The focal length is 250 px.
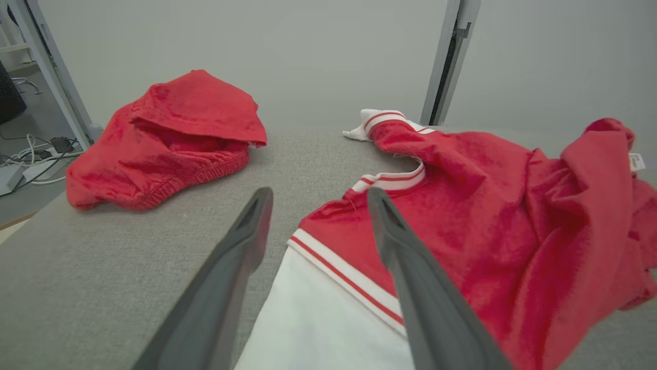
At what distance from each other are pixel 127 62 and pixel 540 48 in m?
1.048

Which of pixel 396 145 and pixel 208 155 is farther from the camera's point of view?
pixel 396 145

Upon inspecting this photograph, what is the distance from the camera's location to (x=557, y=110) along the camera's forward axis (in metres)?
0.697

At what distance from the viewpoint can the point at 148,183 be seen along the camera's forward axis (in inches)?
9.08

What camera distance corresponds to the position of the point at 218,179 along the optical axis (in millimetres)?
279

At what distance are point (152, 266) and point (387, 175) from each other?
0.207 metres

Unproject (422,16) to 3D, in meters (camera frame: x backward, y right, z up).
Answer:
(-0.573, 0.222, 0.378)

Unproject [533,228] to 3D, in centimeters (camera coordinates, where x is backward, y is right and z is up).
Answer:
(-17.8, 15.0, -3.6)

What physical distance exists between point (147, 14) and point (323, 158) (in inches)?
23.56

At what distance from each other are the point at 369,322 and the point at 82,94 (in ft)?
3.018

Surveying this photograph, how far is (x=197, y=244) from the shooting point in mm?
208

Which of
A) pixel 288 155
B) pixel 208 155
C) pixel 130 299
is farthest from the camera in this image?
pixel 288 155

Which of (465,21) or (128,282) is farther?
(465,21)

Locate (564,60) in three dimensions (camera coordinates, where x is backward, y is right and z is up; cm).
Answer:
(-62.2, 61.7, 30.7)

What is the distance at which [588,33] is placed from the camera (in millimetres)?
582

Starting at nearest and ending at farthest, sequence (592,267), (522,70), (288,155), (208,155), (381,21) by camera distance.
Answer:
(592,267), (208,155), (288,155), (381,21), (522,70)

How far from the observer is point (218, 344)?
0.056m

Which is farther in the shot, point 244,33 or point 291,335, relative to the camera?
point 244,33

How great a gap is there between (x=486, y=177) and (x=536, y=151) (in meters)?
0.083

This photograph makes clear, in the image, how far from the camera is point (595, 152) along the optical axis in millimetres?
188

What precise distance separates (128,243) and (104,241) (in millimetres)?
25

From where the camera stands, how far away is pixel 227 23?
22.77 inches

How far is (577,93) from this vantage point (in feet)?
2.186
